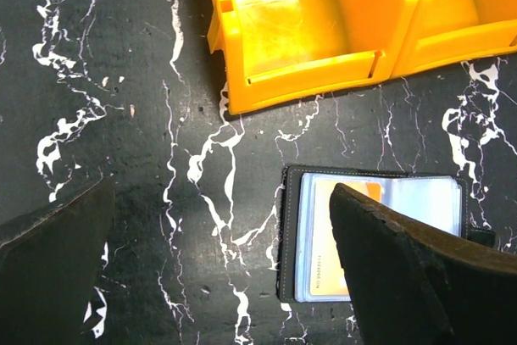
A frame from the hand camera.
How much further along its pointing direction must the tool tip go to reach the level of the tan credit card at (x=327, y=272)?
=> ~0.8 inches
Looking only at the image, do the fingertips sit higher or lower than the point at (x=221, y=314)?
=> higher
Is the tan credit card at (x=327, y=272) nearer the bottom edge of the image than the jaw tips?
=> yes
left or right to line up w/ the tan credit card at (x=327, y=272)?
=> right
